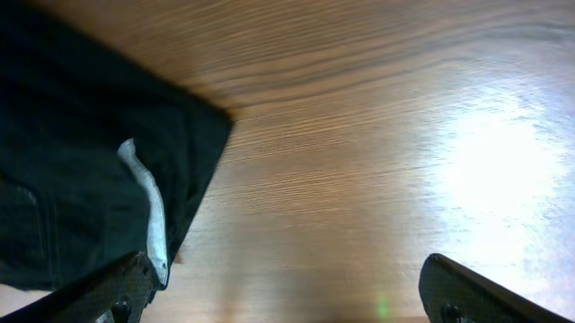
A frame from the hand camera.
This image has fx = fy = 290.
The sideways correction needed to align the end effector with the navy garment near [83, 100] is 16 cm left.
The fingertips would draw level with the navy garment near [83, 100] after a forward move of 15 cm.
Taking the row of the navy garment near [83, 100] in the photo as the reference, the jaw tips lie below it.
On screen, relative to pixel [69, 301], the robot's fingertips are higher.
